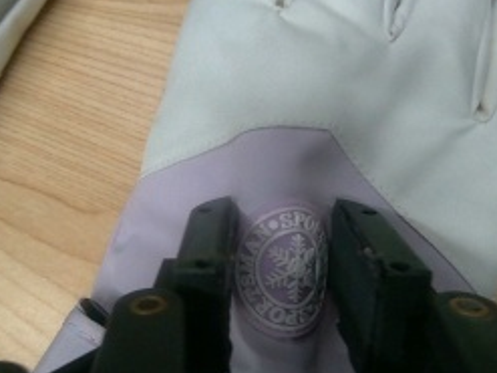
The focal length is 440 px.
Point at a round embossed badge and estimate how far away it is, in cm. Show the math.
Pixel: (282, 259)
Edge pixels: (281, 208), (281, 335)
Size in the image = 335 − 208 = 127 px
Physical size ≈ 2.7 cm
Depth = focal length × physical size / size in the image = 440 × 2.7 / 127 = 9.4 cm
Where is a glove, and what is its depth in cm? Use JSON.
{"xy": [369, 91], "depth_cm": 9.8}
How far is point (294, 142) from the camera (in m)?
0.097
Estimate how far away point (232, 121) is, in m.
0.103
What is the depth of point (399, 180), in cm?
9.9
